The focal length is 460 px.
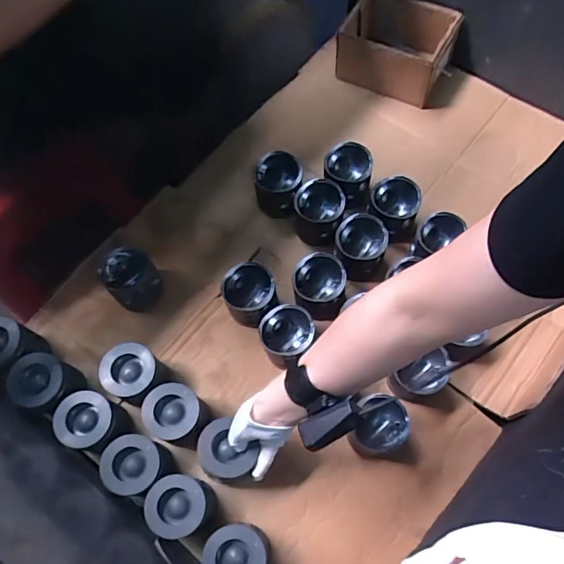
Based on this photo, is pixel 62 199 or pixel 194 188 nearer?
pixel 62 199

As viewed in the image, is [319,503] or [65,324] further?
[65,324]

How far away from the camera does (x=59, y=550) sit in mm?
376

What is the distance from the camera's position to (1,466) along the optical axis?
465 mm

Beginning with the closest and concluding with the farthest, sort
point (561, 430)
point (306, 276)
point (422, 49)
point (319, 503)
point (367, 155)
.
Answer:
point (561, 430), point (319, 503), point (306, 276), point (367, 155), point (422, 49)

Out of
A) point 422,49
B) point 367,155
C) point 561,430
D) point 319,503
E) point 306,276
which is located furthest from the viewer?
point 422,49

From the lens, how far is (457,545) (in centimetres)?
28.8

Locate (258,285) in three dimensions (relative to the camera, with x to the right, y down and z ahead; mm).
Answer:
(-36, 12, 775)

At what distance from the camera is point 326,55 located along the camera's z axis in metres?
1.027

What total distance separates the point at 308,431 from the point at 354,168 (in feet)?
1.755

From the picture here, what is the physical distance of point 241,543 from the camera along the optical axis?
0.576 metres

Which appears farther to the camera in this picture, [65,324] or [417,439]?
[65,324]

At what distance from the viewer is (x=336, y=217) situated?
0.799 metres

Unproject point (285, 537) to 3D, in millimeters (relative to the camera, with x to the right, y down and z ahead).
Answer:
(5, 379, 627)

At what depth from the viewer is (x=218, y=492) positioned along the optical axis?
65.0cm

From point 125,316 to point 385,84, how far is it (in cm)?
68.0

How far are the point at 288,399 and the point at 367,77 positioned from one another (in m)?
0.748

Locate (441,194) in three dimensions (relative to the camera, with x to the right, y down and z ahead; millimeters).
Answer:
(296, -151, 885)

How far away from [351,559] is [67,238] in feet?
2.330

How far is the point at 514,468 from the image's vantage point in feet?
1.497

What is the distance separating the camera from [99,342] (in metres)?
0.790

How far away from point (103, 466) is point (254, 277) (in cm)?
36.4

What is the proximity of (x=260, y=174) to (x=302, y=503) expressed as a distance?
55.2cm
